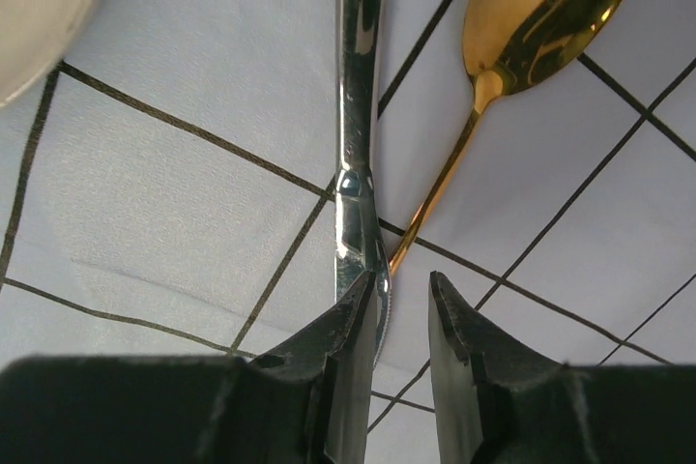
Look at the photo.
Operator: Work out how far left or right the silver utensil seen at column 360, row 246 is from the claw. Report lengths in cm.
Robot: 1.6 cm left.
Operator: Check the distance from my fingertips to the plate seen at column 38, row 24. Report lengths in cm.
Robot: 12.1 cm.
Operator: How far ahead, along the approach direction, is the silver utensil seen at column 360, row 246 from the gripper fingers, in cm?
Robot: 1.2 cm.
